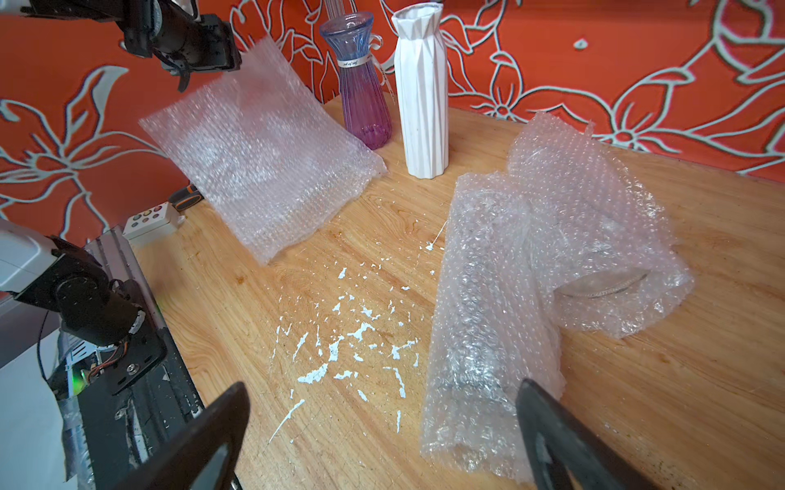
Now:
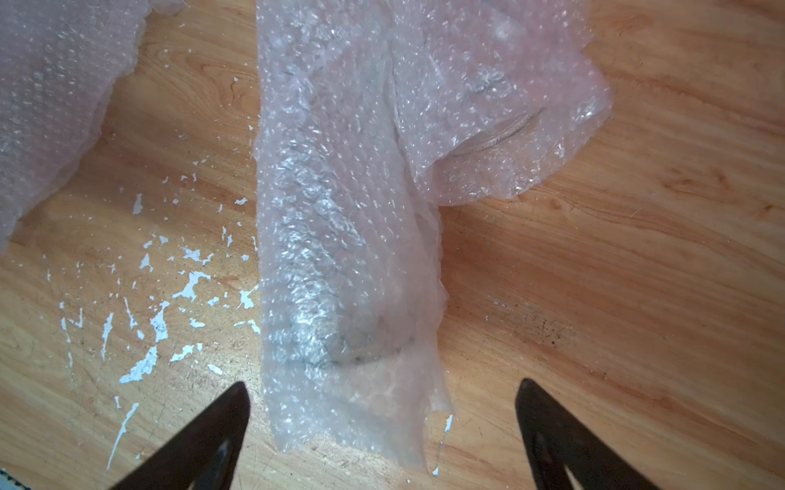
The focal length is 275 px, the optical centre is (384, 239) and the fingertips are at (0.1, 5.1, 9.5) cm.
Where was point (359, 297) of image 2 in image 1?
[509, 355]
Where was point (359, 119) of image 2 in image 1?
[513, 253]
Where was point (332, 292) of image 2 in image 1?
[491, 347]
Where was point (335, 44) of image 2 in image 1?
[503, 215]
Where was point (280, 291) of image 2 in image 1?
[456, 338]
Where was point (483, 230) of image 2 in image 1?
[593, 359]
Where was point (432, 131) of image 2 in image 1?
[560, 269]
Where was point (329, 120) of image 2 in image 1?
[498, 248]
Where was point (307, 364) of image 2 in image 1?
[475, 389]
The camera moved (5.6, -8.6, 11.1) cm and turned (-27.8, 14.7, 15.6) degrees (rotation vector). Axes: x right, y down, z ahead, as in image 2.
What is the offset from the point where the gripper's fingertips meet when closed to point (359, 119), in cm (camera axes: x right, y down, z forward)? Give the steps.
Match in image 1: (513, 253)
Lens distortion: small
With the camera's turn undone = (513, 253) rotated by (27.8, -14.7, -15.6) degrees = (425, 88)
Disparity in x = 425 - 359 = 66 px
Pixels from centre = 425 - 384 = 41 px
Depth = (focal length × move right - pixels from centre × move ahead) / disparity = (275 × 5.6 - 41 × 11.1) / 66 = (1540 - 455.1) / 66 = 1084.9 / 66 = 16.4 cm
Right of the camera ≈ -1.5 cm
Down from the camera ≈ -6.7 cm
From the fingertips = (right, down, depth) - fingertips = (-1.5, -6.7, 16.4) - (0.1, 5.1, 9.5) = (-1.6, -11.8, 6.9) cm
Is that point where the fingertips would close? no
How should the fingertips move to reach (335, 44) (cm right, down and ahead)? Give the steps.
Match in image 1: (503, 215)
Lens distortion: small
With the camera's turn undone = (503, 215) rotated by (27.8, -14.7, -15.6) degrees = (409, 43)
Disparity in x = 409 - 335 = 74 px
Pixels from centre = 409 - 384 = 25 px
Depth = (focal length × move right - pixels from centre × move ahead) / disparity = (275 × 5.6 - 25 × 11.1) / 74 = (1540 - 277.5) / 74 = 1262.5 / 74 = 17.1 cm
Right of the camera ≈ -3.1 cm
Down from the camera ≈ -11.4 cm
From the fingertips = (right, down, depth) - fingertips = (-3.1, -11.4, 17.1) - (0.1, 5.1, 9.5) = (-3.2, -16.5, 7.6) cm
Is that point where the fingertips would close? no
